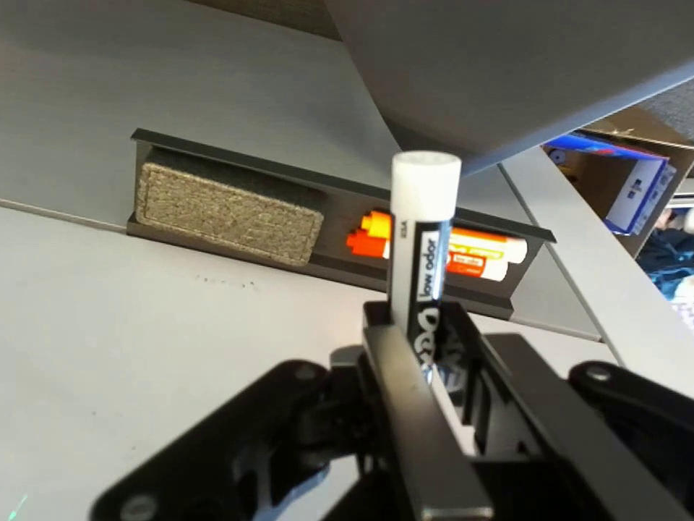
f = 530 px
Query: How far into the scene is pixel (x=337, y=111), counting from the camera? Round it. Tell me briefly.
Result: 80 centimetres or so.
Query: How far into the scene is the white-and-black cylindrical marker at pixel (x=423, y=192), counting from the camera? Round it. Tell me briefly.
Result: 14 centimetres or so.
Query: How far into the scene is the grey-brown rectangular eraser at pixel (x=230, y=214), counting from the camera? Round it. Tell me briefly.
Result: 37 centimetres or so.
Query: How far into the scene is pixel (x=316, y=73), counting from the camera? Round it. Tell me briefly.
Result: 94 centimetres or so.
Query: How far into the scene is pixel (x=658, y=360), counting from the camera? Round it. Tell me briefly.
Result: 45 centimetres or so.
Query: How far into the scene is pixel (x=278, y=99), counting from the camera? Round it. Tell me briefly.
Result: 76 centimetres or so.
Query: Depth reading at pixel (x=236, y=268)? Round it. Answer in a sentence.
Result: It's roughly 39 centimetres from the lens.
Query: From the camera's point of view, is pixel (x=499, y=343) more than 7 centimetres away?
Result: yes
